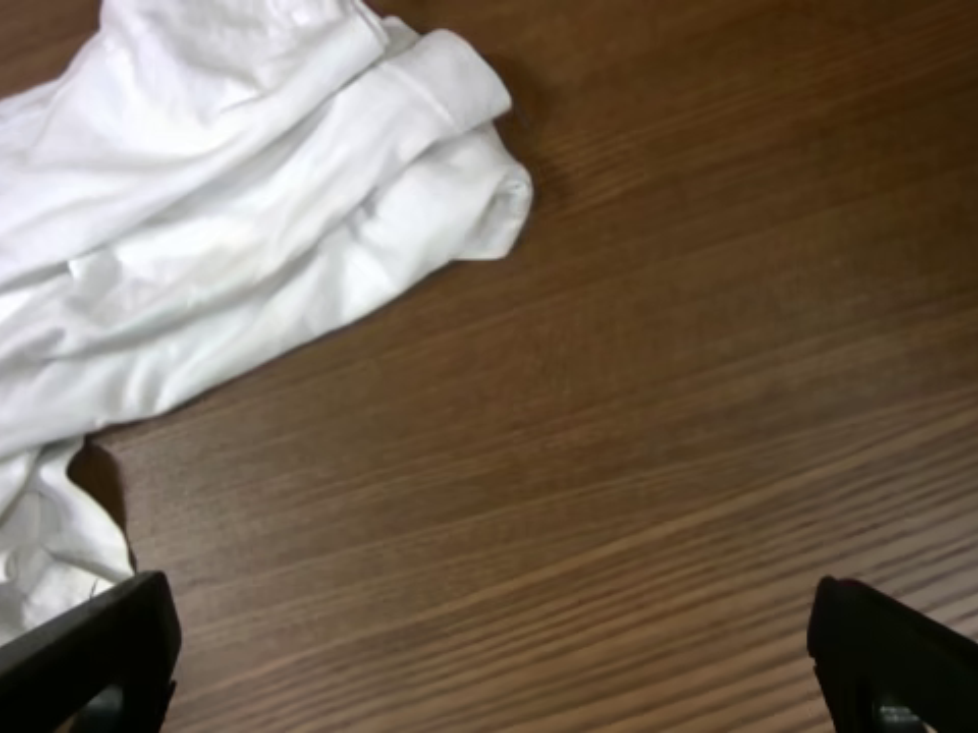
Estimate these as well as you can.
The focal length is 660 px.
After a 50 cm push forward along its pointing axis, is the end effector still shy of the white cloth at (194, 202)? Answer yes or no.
no
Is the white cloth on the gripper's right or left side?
left
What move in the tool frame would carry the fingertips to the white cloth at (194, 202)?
12.5 cm left / 2.1 cm up / 19.0 cm forward
